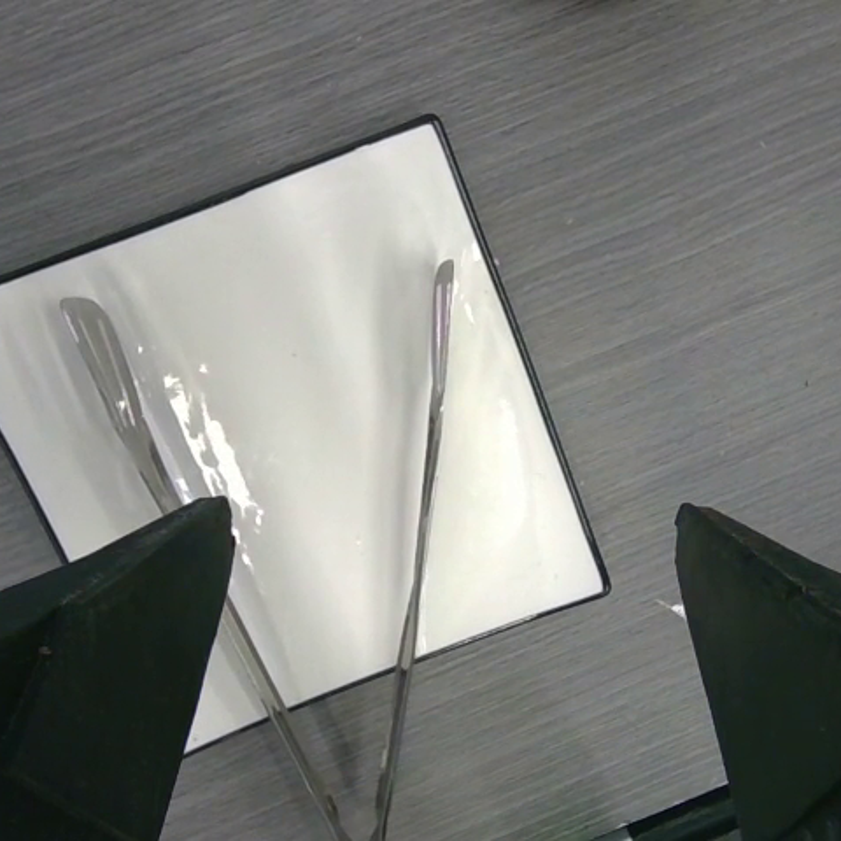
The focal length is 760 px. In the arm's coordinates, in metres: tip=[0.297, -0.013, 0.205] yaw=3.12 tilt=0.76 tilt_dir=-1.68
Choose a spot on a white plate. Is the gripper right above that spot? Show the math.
White plate: at (265, 296)
Going straight down, the gripper lands at: (422, 417)
Error right in the image ≈ -0.065 m
Error up in the image ≈ 0.051 m
Image right, in the arm's axes = (cos(yaw), sin(yaw)) = (cos(3.12), sin(3.12)) = (-1.000, 0.022)
Image up, in the arm's axes = (-sin(yaw), cos(yaw)) = (-0.022, -1.000)
Move = error right × image right + error up × image up = -0.065 × (-1.000, 0.022) + 0.051 × (-0.022, -1.000) = (0.064, -0.052) m
Goal = tip + move = (0.297, -0.013) + (0.064, -0.052) = (0.361, -0.065) m
Distance to move = √(0.064² + (-0.052)²) = 0.082 m
Lined up (within 0.02 m)? 0.082 ≥ 0.02, so no
